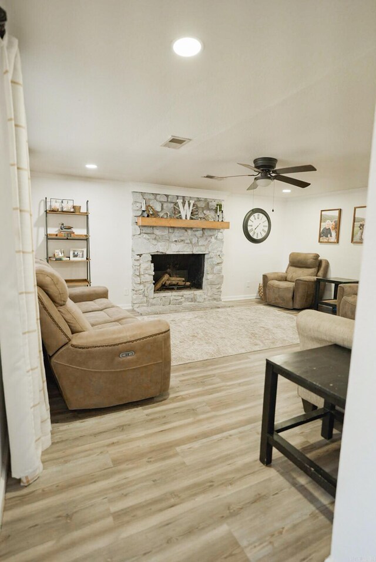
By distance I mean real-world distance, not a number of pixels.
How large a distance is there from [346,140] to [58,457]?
370 cm

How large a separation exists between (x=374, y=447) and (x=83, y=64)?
246 centimetres

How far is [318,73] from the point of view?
1903 millimetres

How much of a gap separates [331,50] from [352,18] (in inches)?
9.7

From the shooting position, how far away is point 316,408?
224 cm

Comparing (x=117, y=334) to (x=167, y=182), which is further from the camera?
(x=167, y=182)

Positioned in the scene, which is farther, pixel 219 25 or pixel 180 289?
pixel 180 289

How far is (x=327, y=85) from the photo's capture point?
2.05m

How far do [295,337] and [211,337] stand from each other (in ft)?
3.82

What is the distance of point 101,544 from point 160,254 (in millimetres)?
5025

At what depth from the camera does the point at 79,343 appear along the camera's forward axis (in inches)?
82.5

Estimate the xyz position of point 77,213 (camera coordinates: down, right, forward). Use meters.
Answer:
(-1.09, -1.77, 4.86)

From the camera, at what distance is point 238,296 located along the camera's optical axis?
7.01 meters

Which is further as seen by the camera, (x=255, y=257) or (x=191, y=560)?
(x=255, y=257)

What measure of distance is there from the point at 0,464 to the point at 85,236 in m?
3.89

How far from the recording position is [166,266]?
643 centimetres

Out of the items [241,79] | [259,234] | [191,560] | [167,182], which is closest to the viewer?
[191,560]

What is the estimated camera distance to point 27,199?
161 centimetres

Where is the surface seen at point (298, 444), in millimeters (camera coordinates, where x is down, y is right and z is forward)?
(1047, 706, 1938)

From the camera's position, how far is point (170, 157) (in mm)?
3857

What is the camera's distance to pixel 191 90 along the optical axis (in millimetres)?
2191

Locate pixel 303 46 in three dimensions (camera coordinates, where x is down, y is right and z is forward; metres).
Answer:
(-1.29, 0.64, 1.67)

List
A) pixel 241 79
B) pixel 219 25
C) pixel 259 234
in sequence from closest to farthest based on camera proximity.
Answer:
pixel 219 25
pixel 241 79
pixel 259 234
